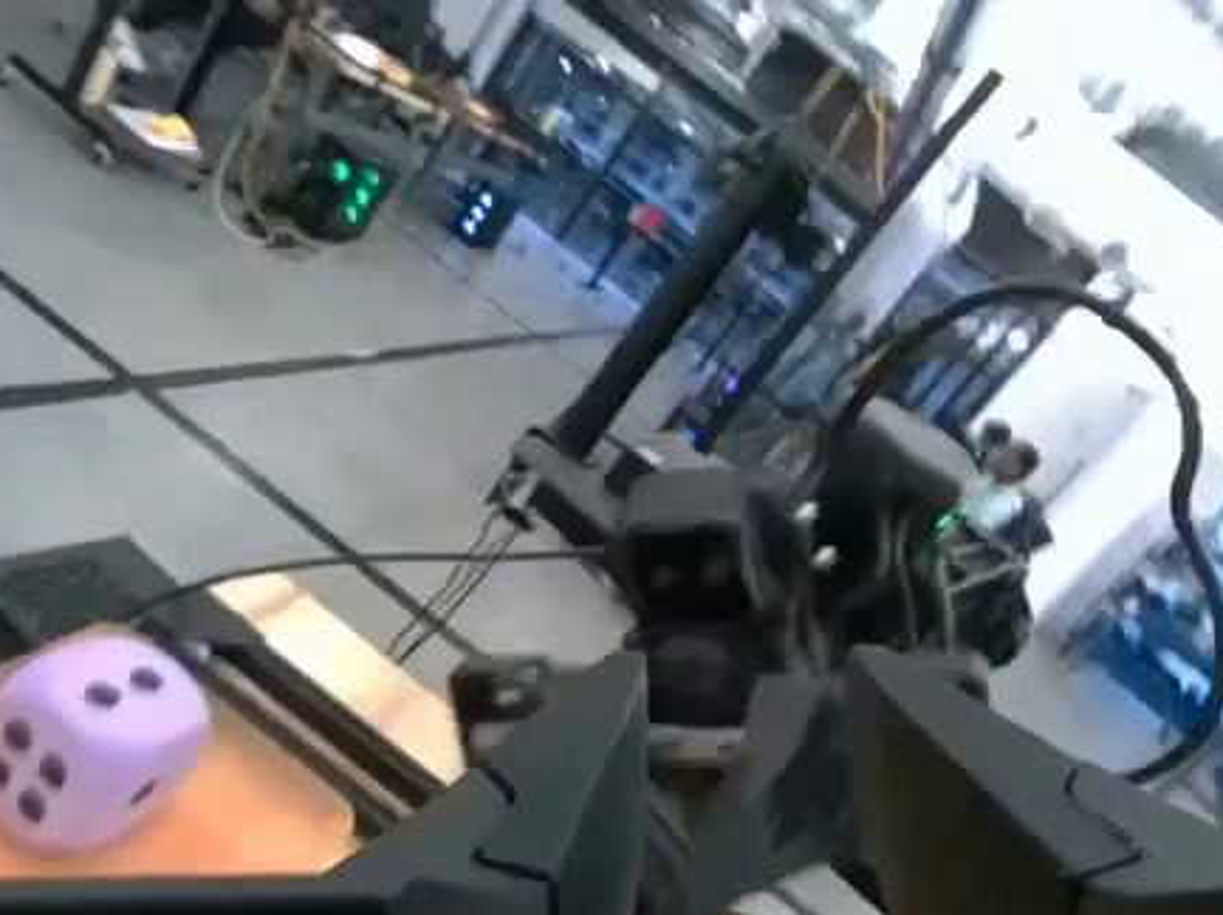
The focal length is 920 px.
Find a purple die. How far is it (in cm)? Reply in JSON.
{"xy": [88, 732], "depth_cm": 43.7}
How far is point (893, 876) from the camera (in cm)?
8.9
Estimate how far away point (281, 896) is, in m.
0.035
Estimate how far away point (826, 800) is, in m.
0.270
